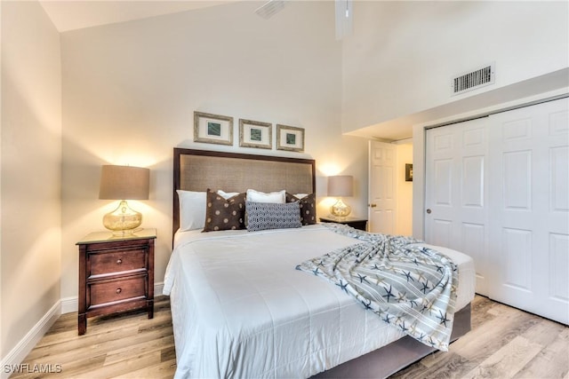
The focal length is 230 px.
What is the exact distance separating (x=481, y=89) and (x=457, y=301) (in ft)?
6.66

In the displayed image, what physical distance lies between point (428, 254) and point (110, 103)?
10.6 feet

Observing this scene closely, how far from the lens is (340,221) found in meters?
3.36

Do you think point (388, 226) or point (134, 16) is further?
point (388, 226)

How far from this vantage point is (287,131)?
3.44 meters

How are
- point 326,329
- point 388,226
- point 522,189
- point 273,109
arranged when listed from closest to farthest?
point 326,329 < point 522,189 < point 273,109 < point 388,226

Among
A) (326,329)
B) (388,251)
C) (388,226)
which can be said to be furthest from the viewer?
(388,226)

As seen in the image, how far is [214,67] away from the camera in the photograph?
9.71ft

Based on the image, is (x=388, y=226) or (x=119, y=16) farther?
(x=388, y=226)

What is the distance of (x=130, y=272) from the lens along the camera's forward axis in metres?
2.03

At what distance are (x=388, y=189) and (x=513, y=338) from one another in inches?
103

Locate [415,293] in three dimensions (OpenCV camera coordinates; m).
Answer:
(0.71, 0.57, 1.27)

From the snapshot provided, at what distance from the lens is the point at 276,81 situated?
3.37 m

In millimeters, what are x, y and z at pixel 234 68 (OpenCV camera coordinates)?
(-660, -1588, 3074)

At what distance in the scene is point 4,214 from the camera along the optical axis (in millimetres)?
1470

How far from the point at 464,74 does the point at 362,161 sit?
1.94 m

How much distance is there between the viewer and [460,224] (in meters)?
2.93

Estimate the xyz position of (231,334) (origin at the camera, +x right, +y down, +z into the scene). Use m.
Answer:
(-0.19, 0.51, 0.82)

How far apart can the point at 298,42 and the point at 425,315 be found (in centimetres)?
374

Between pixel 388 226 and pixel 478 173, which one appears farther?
pixel 388 226

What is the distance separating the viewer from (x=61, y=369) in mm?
1519

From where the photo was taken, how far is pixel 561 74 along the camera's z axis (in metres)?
1.92

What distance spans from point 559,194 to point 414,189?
4.65ft
